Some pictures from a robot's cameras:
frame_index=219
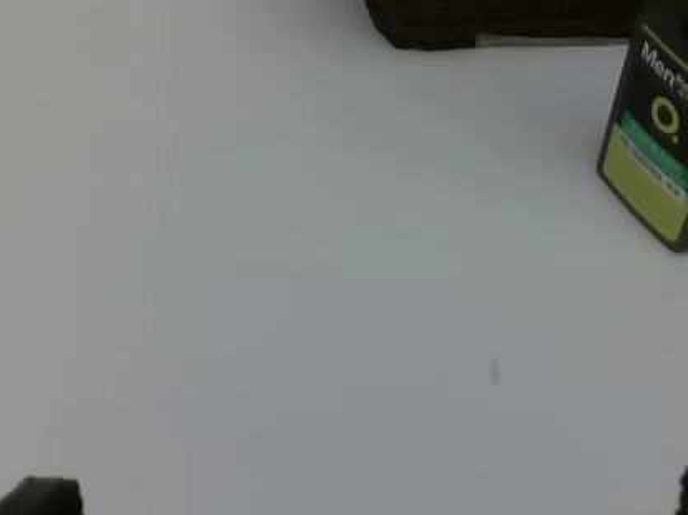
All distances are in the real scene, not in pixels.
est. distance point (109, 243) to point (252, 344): 8.5 centimetres
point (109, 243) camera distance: 44.5 centimetres
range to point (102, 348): 41.1 centimetres
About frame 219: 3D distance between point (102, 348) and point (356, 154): 15.1 centimetres
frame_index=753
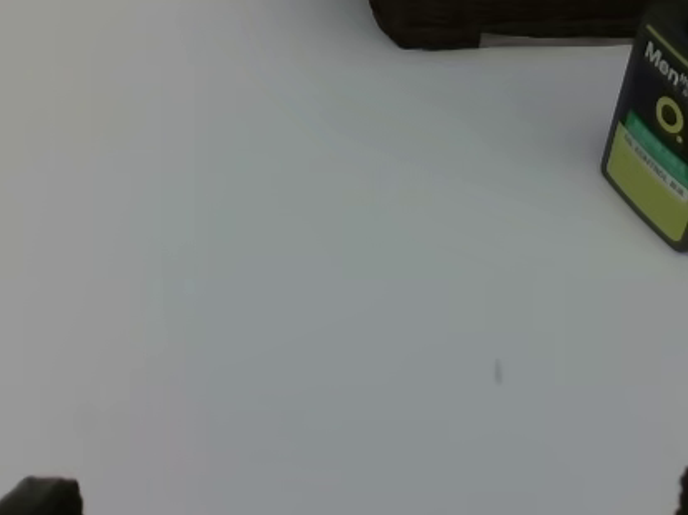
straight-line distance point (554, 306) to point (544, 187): 6.8 centimetres
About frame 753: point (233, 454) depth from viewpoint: 38.0 centimetres
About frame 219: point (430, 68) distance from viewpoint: 51.5 centimetres
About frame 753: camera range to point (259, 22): 53.9 centimetres
